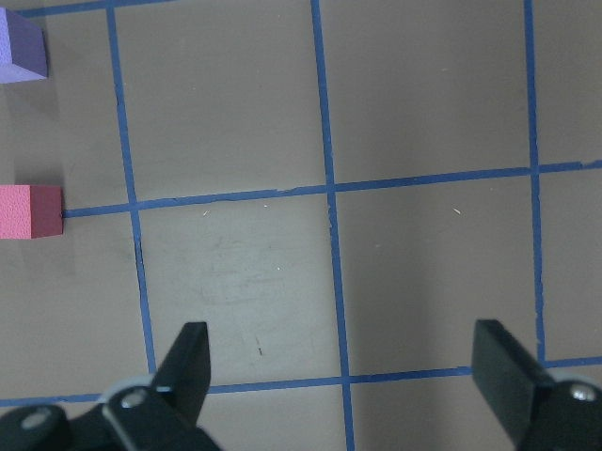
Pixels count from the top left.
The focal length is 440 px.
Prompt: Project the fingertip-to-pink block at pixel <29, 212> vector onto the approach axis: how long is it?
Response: 31.2 cm

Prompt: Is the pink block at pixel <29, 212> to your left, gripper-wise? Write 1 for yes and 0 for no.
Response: 1

